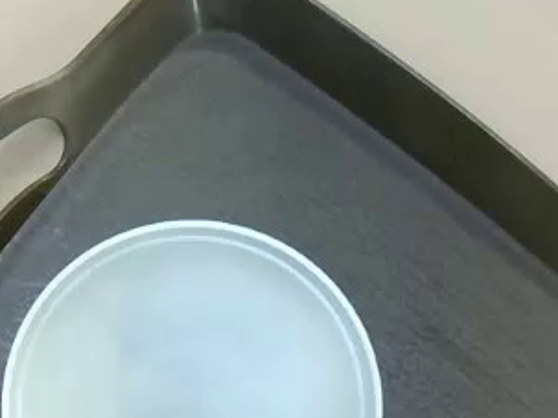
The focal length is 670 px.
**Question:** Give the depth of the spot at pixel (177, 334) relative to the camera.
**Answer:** From where the picture was taken, the spot at pixel (177, 334) is about 20.7 cm away.

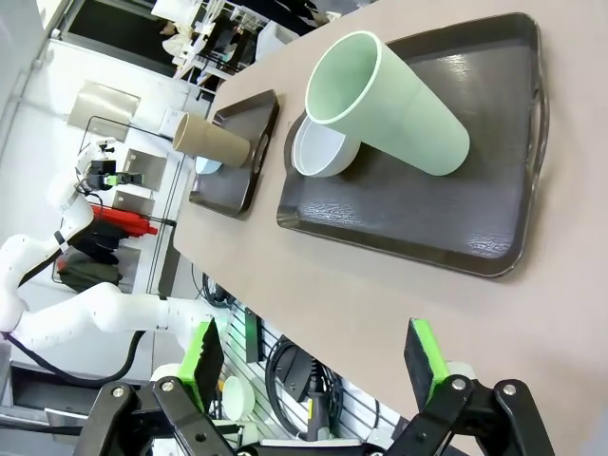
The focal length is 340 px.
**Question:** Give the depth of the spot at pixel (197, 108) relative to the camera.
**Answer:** From where the picture was taken, the spot at pixel (197, 108) is about 398.1 cm away.

